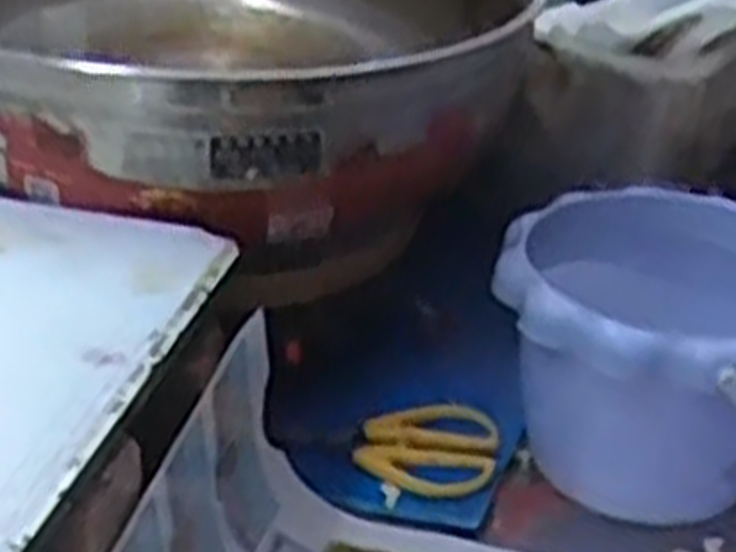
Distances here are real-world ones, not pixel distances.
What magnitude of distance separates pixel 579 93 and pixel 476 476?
0.258 meters

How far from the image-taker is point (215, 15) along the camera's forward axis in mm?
787

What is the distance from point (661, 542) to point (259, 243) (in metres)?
0.228

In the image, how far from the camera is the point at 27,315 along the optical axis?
51.3 cm

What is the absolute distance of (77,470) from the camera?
1.449 feet

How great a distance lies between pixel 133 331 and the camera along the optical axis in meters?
0.507

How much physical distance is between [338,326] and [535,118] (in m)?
0.186

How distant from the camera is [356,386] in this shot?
746 millimetres

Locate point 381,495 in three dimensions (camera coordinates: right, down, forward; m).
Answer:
(0.006, 0.101, 0.649)

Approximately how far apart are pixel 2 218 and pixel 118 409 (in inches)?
5.63

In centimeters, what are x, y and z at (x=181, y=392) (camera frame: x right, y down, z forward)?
(-6.8, 4.2, 51.7)

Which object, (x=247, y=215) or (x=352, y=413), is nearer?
(x=247, y=215)

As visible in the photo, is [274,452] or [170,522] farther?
[274,452]

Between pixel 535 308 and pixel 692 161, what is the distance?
0.987 feet

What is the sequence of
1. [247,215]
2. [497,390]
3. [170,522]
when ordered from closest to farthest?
[170,522] → [247,215] → [497,390]

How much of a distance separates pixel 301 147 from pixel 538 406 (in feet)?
0.596

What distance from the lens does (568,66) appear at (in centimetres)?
79.9

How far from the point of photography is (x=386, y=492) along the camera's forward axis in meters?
0.652

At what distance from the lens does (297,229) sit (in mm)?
600

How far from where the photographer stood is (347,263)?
0.650 meters

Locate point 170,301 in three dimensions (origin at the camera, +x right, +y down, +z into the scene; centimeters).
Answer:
(-7.3, 0.9, 52.6)

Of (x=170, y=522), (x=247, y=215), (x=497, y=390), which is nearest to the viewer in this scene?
(x=170, y=522)
